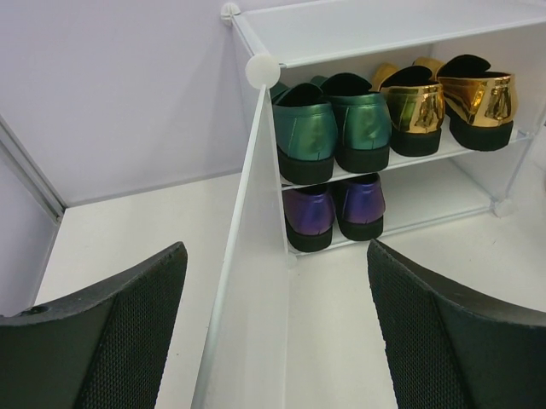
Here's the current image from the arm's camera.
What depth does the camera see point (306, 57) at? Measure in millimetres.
363

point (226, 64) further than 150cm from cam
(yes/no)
No

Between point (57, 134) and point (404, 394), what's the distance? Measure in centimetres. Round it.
73

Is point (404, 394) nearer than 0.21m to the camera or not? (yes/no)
Yes

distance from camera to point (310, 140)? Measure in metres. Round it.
0.42

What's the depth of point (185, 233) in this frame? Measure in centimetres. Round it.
63

